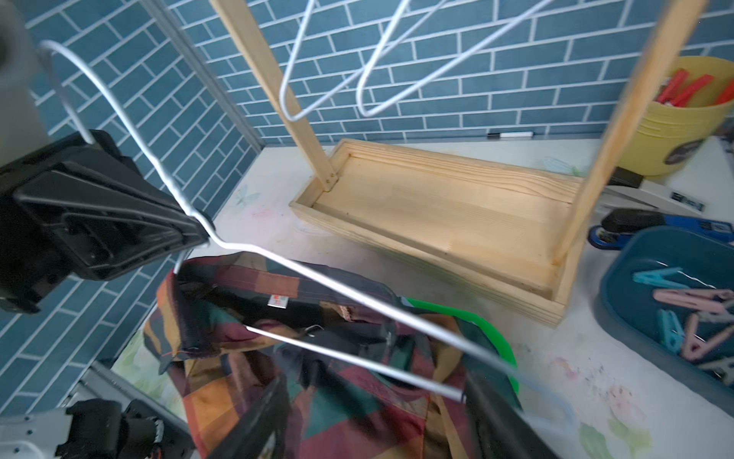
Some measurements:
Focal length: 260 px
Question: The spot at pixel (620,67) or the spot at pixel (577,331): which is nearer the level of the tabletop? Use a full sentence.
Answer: Of the spot at pixel (620,67) and the spot at pixel (577,331), the spot at pixel (577,331) is lower.

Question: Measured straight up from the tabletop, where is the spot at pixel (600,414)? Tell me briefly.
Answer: The spot at pixel (600,414) is 0.0 cm above the tabletop.

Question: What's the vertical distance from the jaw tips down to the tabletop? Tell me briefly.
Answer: The fingertips are 34.0 cm off the tabletop.

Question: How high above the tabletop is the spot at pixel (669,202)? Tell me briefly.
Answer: The spot at pixel (669,202) is 4.6 cm above the tabletop.

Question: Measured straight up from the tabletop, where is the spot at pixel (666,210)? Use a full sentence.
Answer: Measured up from the tabletop, the spot at pixel (666,210) is at 3.5 cm.

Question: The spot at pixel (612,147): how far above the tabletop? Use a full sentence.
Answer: Measured up from the tabletop, the spot at pixel (612,147) is at 23.5 cm.

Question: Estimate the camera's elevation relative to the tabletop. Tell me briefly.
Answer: The camera is 44.3 cm above the tabletop.

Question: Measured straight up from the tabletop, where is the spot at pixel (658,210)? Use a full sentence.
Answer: Relative to the tabletop, the height of the spot at pixel (658,210) is 3.5 cm.

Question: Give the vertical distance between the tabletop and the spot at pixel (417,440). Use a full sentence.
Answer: Measured up from the tabletop, the spot at pixel (417,440) is at 15.3 cm.

